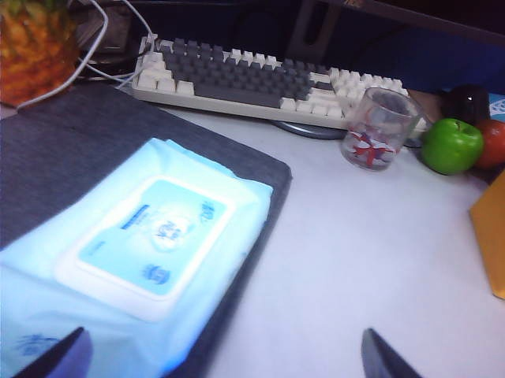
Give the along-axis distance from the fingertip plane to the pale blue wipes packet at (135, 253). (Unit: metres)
0.105 metres.
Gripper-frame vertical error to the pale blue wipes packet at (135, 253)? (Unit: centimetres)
Down: 5.9 centimetres.
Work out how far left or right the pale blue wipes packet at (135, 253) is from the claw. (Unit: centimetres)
Left: 6.6 centimetres.
